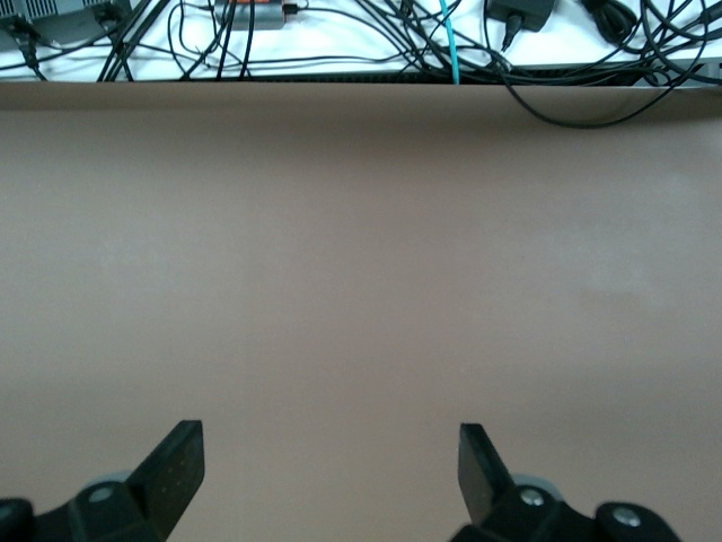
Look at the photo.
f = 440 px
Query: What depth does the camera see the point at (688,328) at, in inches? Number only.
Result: 23.4
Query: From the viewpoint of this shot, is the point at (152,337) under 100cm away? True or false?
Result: True
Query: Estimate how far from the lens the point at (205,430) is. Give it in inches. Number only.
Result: 23.2
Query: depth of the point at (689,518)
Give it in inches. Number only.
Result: 22.8
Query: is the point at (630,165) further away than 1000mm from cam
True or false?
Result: False
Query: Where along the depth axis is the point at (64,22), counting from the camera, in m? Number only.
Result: 0.605
